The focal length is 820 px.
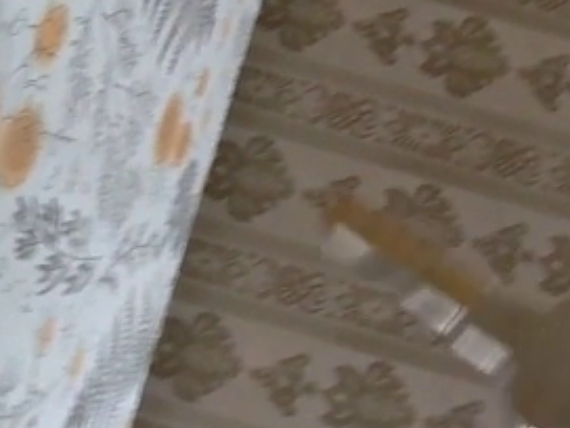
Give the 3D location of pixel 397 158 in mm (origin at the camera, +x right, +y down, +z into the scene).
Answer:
(88, -43, 634)

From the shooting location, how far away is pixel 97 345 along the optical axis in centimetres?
43.1

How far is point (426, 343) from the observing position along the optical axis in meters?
0.611

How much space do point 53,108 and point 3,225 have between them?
4.5 cm

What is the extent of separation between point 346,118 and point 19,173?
0.390 metres

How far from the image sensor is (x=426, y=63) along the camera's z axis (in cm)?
64.2

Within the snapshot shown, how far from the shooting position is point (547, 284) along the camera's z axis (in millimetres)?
615

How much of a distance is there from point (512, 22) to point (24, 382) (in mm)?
472

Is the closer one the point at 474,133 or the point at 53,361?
the point at 53,361

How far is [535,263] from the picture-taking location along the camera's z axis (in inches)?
24.33

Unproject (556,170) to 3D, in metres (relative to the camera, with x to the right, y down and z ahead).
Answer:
(0.214, -0.034, 0.626)

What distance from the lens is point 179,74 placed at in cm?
43.8

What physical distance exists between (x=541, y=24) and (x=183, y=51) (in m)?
0.338

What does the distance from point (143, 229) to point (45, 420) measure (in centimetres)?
11.6

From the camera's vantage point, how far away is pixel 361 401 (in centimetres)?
61.3

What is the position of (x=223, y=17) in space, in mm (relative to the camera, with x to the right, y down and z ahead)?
(-36, -118, 498)

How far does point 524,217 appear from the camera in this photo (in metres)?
0.623

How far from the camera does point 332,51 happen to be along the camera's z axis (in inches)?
25.49

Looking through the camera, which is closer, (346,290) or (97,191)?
(97,191)

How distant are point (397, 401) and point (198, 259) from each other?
0.609ft
